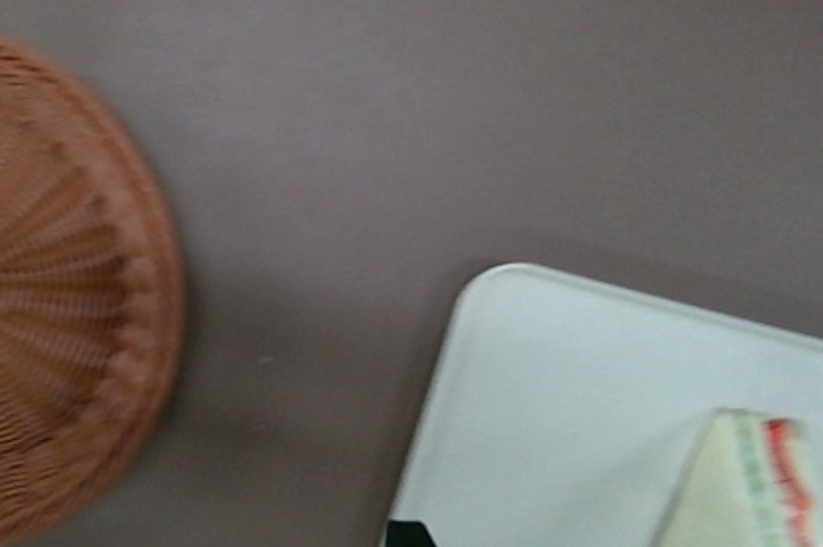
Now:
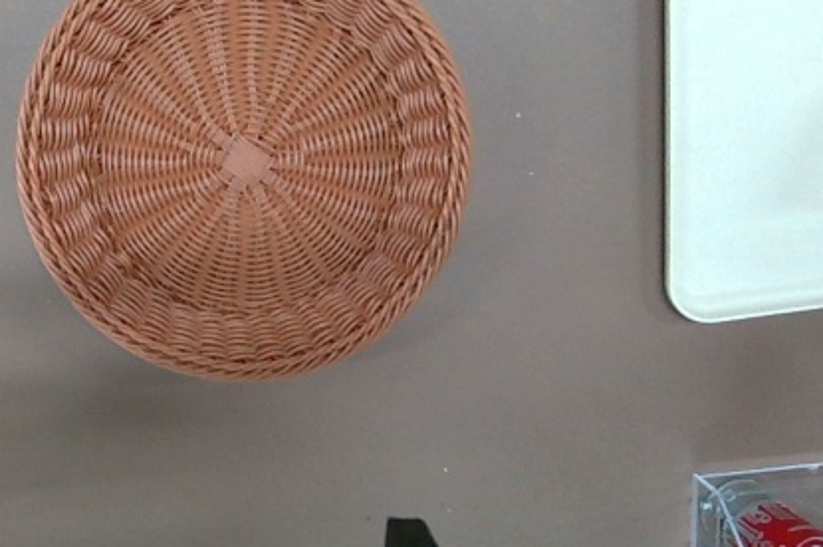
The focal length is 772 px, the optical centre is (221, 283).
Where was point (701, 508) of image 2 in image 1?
out of view
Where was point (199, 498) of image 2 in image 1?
out of view
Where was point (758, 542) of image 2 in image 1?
out of view
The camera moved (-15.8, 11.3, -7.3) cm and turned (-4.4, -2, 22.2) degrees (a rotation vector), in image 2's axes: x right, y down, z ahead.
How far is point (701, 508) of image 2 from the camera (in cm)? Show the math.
Same point in image 1: out of view, so can't triangulate
Estimated depth ≈ 60.7 cm
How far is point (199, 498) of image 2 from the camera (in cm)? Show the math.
Same point in image 1: out of view, so can't triangulate
Estimated depth ≈ 61.3 cm
